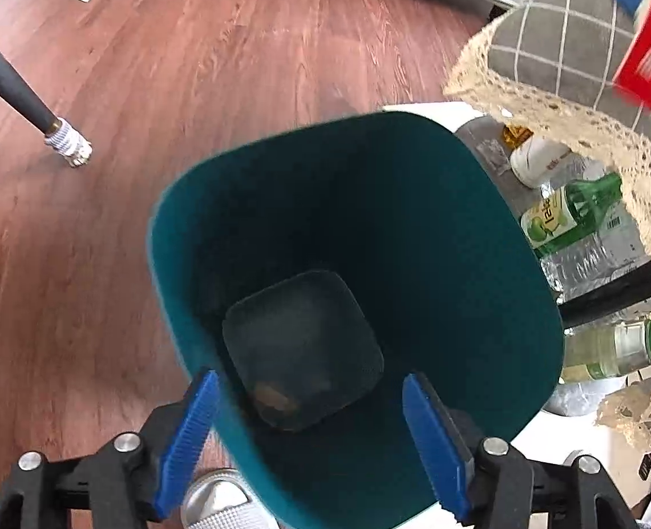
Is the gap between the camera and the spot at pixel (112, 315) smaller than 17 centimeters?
Nope
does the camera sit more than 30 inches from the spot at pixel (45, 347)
Nope
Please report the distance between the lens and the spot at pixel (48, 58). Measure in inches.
20.1 inches
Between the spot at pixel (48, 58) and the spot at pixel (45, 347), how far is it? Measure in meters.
0.668 meters
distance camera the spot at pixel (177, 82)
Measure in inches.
21.3 inches
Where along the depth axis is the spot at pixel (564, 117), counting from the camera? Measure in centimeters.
18.9 centimeters
